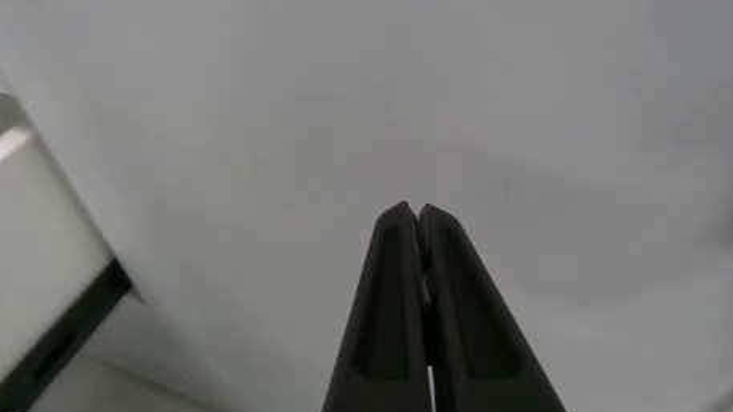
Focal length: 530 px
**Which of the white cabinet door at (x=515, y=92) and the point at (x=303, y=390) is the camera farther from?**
the point at (x=303, y=390)

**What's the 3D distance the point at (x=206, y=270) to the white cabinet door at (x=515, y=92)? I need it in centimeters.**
about 24.9 cm

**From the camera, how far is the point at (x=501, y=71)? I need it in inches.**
about 6.3 in

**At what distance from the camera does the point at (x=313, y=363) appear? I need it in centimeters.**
about 38.0 cm

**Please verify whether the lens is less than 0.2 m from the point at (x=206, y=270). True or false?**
false

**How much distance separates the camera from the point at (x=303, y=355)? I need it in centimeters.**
about 37.4 cm

